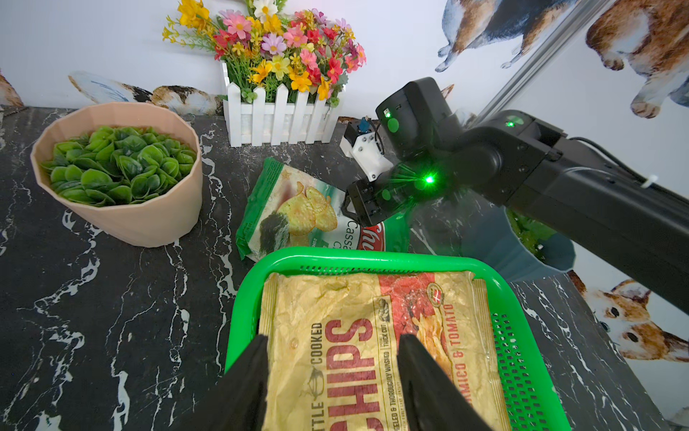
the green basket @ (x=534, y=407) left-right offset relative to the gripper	239mm right
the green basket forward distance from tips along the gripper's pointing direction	96mm
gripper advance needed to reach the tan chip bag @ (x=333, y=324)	126mm
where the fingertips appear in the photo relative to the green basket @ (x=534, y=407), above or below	above
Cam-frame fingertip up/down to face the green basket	down
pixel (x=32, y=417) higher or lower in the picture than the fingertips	lower
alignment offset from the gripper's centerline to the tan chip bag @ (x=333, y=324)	4mm left, 141mm down
